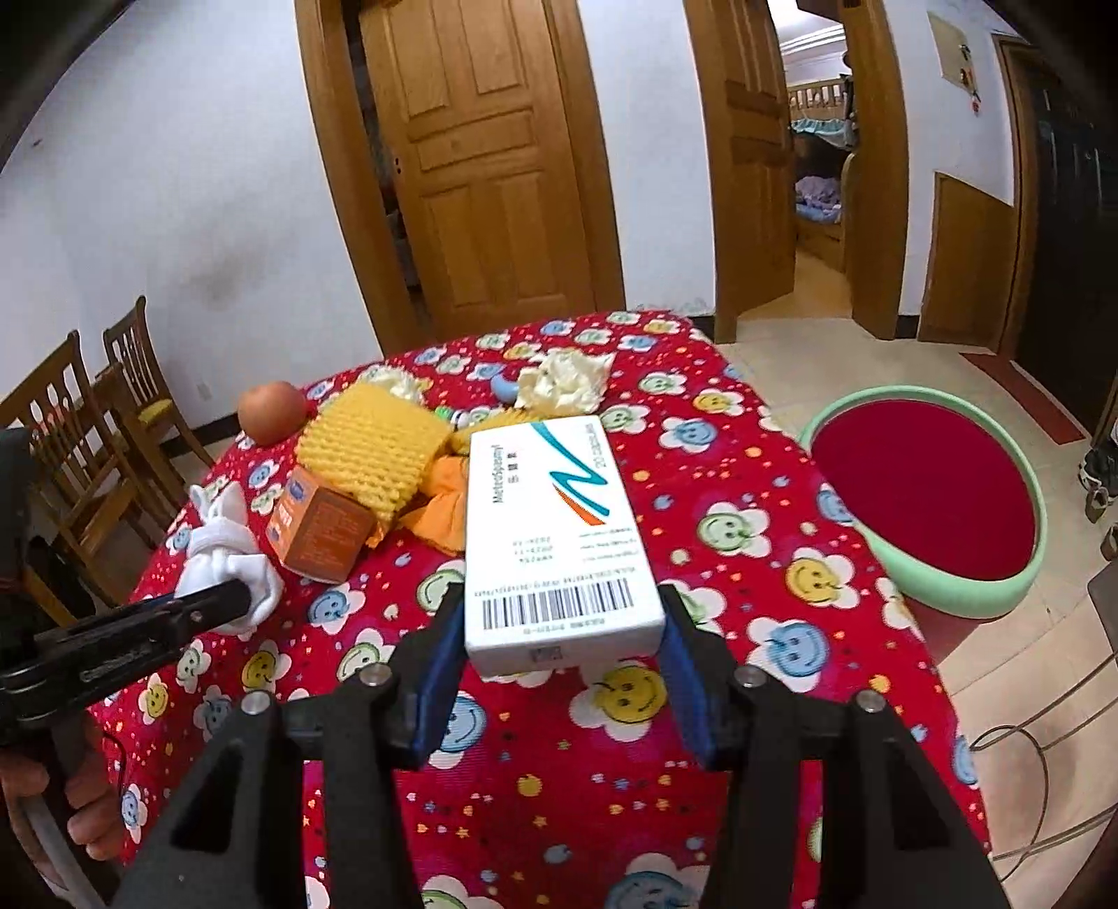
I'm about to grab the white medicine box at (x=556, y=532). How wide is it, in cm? 4.7 cm
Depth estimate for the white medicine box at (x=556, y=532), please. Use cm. 11.7 cm
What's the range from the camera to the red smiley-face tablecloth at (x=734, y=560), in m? 0.193 m
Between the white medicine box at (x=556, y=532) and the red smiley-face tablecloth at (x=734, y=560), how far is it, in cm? 11.7 cm
